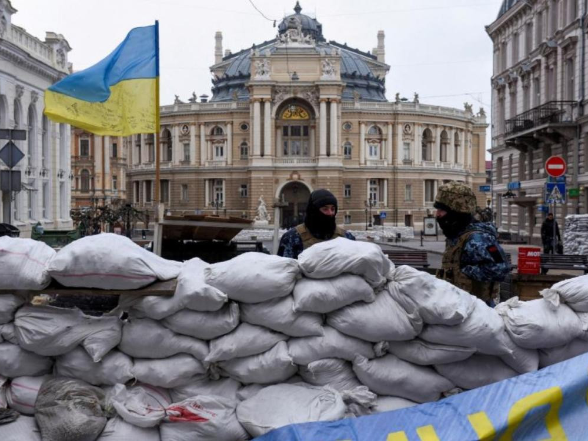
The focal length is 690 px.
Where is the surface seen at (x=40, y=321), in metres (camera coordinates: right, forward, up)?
(-1.19, 3.26, -0.47)

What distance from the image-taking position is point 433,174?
63726 millimetres

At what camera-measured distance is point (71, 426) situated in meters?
3.05

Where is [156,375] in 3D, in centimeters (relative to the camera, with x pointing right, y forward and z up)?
(-65, 329, -74)

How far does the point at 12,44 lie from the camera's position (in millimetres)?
26872

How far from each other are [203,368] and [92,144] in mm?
70242

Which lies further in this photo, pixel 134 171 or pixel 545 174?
pixel 134 171

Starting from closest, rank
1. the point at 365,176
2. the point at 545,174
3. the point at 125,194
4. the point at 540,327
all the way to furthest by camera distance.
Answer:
1. the point at 540,327
2. the point at 545,174
3. the point at 365,176
4. the point at 125,194

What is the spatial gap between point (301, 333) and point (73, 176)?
6854 cm

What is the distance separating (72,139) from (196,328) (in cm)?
7054

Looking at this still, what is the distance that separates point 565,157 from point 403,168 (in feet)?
123

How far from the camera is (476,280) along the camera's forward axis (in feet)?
14.5

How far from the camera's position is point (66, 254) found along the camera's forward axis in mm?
3179

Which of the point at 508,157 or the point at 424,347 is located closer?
the point at 424,347

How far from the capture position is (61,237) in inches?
811

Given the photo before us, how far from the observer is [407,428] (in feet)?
10.1

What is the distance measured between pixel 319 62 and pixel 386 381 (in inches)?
2335

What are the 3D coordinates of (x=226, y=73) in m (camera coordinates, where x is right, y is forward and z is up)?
(-6.90, 70.86, 15.10)

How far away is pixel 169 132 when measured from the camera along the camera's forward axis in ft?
217

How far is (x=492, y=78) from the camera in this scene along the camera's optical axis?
3315cm

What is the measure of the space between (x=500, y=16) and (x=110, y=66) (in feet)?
92.5

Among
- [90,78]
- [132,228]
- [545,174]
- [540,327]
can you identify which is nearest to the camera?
[540,327]

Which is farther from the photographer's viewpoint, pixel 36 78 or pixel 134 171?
pixel 134 171
